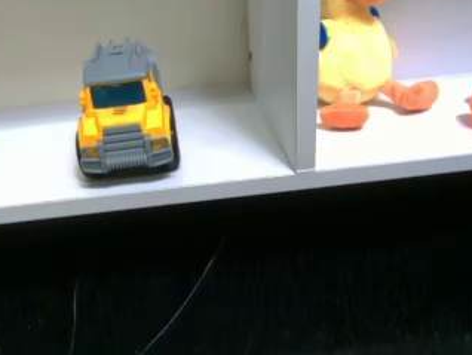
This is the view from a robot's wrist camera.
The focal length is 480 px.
Turning the camera which way, right or left, would succeed in moving the yellow truck toward the centre of the frame?
A: left
B: right
=> A: left
Suppose the left side of the image were blacked out. Would the yellow truck be hidden?
A: no
B: yes
=> B: yes
